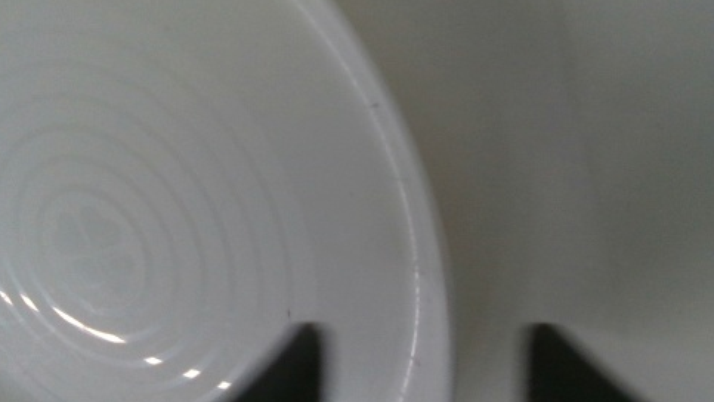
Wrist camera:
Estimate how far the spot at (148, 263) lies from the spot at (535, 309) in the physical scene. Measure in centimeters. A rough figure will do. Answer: 8
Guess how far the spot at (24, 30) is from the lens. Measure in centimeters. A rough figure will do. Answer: 14
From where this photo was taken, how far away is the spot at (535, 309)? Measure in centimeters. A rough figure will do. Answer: 12
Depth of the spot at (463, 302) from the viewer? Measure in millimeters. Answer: 129
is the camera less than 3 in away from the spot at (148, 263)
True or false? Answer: False
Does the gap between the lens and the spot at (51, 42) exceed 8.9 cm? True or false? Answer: True
